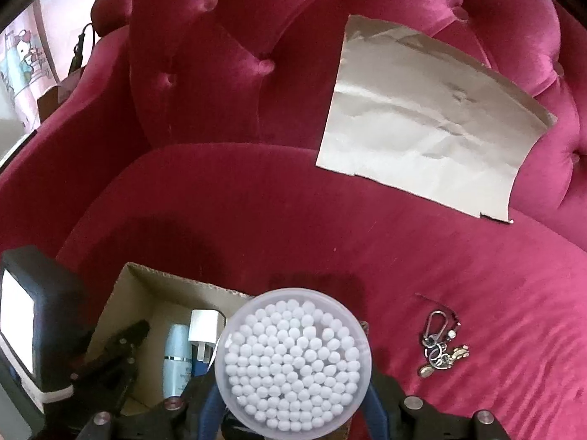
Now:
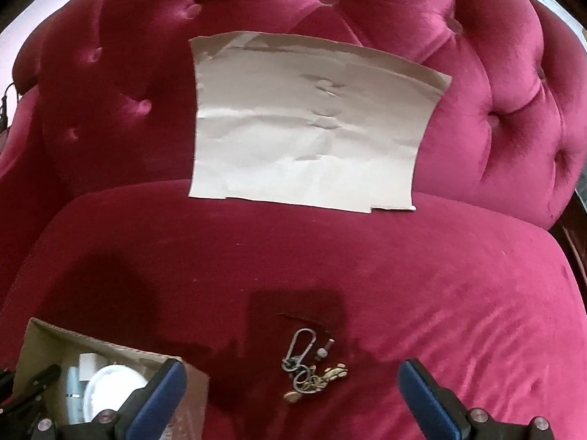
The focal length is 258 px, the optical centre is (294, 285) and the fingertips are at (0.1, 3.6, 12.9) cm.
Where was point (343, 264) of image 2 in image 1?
[461, 259]
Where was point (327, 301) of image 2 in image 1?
[452, 289]
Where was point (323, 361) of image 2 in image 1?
[452, 342]
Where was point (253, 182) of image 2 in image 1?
[381, 166]
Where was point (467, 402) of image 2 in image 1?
[536, 395]
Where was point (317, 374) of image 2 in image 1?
[447, 353]
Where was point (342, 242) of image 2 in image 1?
[459, 239]
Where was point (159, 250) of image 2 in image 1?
[289, 214]
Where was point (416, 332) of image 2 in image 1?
[510, 329]
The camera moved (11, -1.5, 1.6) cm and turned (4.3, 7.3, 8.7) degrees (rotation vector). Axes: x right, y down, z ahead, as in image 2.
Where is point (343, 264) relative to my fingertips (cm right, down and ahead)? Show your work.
In image 1: (461, 259)
Lens distortion: too large to triangulate
Estimated depth ≈ 27.2 cm
Right of the camera ≈ 5.3 cm
Down from the camera ≈ -2.3 cm
Offset = (right, down, depth) - fingertips = (5.3, -2.3, 27.2) - (0.1, 3.6, 12.9) = (5.2, -5.9, 14.3) cm
If I closed now, would that point be between the fingertips? no
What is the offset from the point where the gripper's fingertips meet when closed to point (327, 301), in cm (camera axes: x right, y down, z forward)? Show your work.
In image 1: (452, 289)
Lens distortion: too large to triangulate
Estimated depth ≈ 25.2 cm
Right of the camera = (x - centre x) · depth / focal length = (327 - 294) · 25.2 / 258 = 3.2 cm
Down from the camera = (y - centre y) · depth / focal length = (301 - 285) · 25.2 / 258 = 1.6 cm
Offset = (right, down, depth) - fingertips = (3.2, 1.6, 25.2) - (0.1, 3.6, 12.9) = (3.1, -2.0, 12.3) cm
If I closed now, would that point be between the fingertips? no
